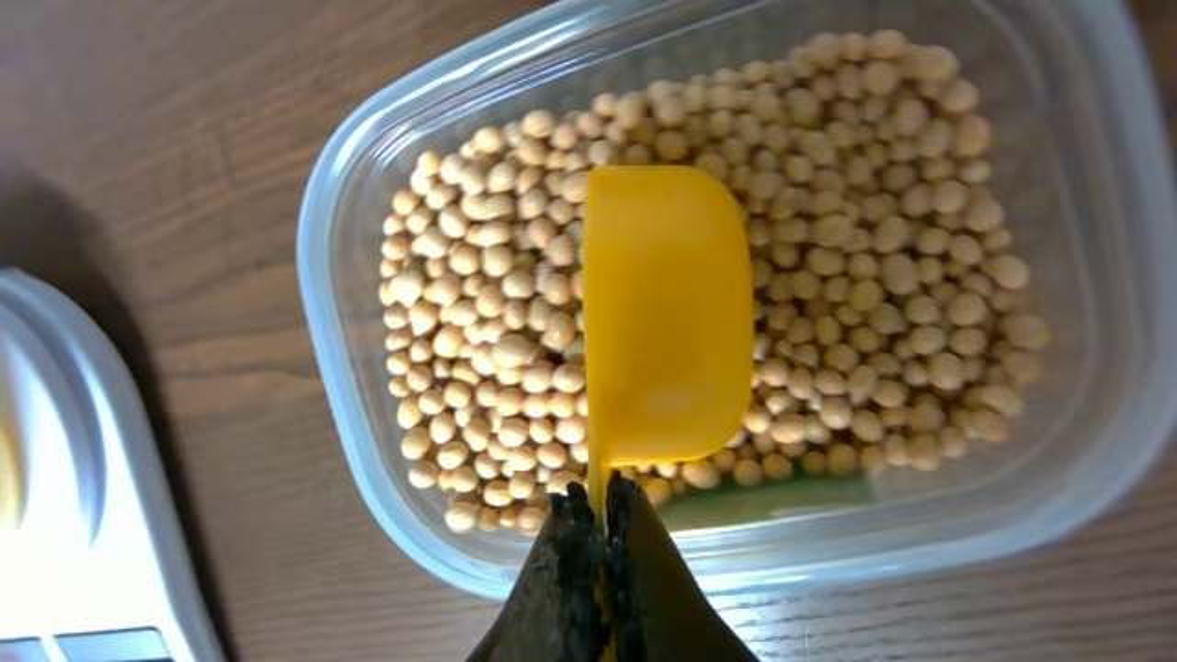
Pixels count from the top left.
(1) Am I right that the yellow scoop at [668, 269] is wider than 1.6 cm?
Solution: Yep.
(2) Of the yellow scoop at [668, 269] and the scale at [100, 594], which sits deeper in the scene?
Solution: scale
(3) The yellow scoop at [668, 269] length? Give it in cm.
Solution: 5.5
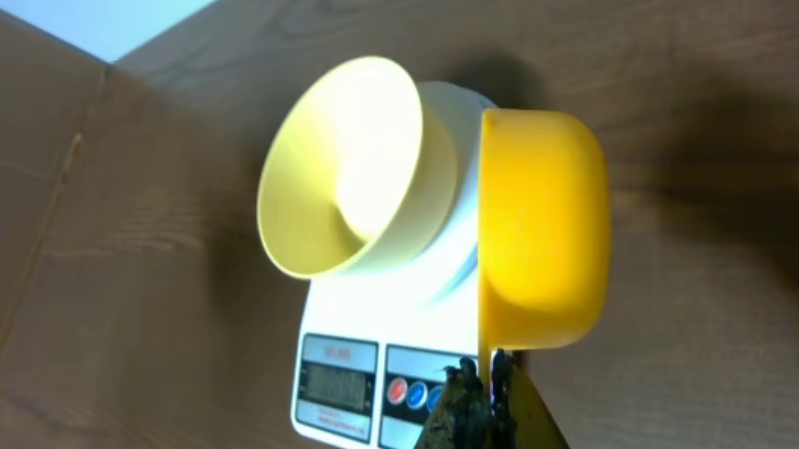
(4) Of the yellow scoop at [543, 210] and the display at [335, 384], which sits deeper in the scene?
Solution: display
